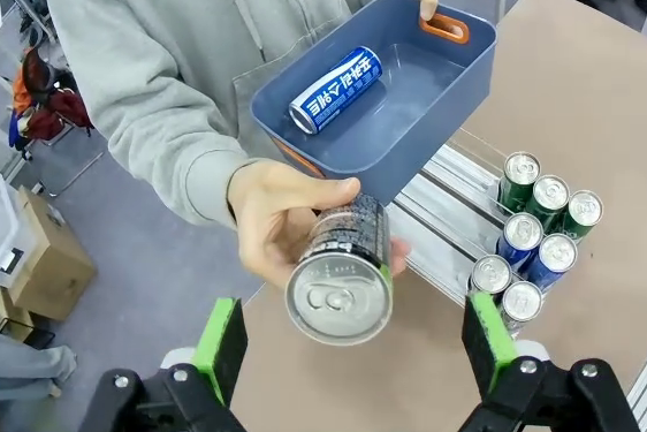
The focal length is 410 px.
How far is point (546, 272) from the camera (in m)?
0.486
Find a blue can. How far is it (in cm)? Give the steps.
Location: (347, 81)
Edge pixels: (297, 123), (377, 55)
Size in the image = √((377 − 297)² + (123 − 55)²) = 105 px
Actual size ≈ 14.2 cm
Distance from the camera = focal length × actual size / size in the image = 410 × 14.2 / 105 = 55.4 cm
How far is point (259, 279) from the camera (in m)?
1.643
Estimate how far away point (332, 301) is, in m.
0.188
